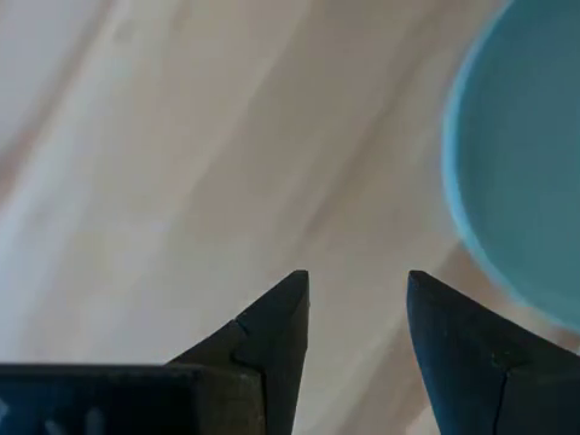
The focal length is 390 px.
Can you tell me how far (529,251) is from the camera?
0.604 ft

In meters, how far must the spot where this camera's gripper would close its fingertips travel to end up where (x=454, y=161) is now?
0.10

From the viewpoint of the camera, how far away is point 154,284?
23.5 centimetres

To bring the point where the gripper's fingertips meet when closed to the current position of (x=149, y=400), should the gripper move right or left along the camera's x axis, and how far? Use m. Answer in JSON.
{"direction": "left", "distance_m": 0.033}

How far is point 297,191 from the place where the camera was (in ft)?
0.70

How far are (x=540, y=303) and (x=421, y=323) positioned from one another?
0.13m

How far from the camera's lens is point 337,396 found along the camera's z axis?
0.22m

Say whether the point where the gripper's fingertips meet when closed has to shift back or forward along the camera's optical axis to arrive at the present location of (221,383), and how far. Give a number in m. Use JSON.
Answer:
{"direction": "back", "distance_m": 0.066}

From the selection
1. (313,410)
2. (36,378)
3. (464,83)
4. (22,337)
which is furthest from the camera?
(22,337)

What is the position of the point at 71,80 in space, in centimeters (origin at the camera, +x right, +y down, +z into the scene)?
(-11.9, -7.6, 22.7)

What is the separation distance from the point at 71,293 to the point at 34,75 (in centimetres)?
12.6

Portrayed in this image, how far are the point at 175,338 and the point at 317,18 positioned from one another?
19.5 centimetres

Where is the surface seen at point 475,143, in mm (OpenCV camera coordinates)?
(90, -36, 182)

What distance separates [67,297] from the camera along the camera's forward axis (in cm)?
24.7

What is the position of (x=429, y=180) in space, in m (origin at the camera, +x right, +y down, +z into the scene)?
(0.073, -0.019, 0.198)

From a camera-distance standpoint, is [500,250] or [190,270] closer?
[500,250]

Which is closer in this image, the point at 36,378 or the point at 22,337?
the point at 36,378

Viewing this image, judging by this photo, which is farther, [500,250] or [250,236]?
[250,236]

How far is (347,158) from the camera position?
0.672ft

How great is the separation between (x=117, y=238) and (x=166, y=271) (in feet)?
0.11

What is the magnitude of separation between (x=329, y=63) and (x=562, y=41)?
0.368 ft

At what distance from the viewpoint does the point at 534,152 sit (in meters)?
0.18

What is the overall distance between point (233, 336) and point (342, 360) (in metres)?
0.17

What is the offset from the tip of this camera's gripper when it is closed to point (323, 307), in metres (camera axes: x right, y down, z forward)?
(-0.002, 0.030, 0.110)

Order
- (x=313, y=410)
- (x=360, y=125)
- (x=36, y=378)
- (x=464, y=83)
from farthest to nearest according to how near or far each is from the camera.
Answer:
(x=313, y=410)
(x=360, y=125)
(x=464, y=83)
(x=36, y=378)

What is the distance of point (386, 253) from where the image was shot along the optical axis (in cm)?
20.7

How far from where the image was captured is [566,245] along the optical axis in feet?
0.60
